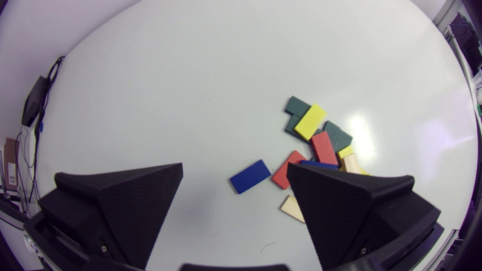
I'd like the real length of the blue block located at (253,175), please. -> 1.6 inches
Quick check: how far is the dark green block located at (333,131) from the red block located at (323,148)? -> 1.1 inches
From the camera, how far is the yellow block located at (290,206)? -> 6.6 inches
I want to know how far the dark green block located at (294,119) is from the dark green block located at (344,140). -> 2.7 inches
